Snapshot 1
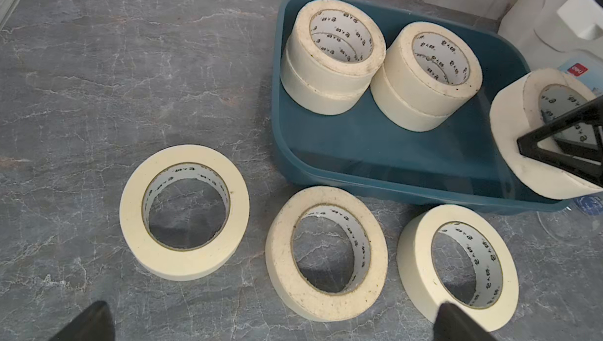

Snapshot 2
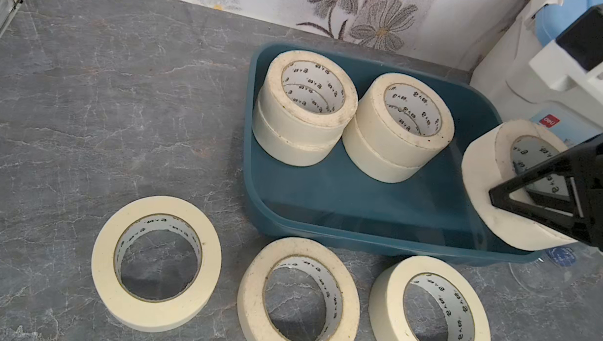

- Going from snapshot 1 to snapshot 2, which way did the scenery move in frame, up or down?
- Down
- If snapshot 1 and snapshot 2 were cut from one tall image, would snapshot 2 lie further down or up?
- Up
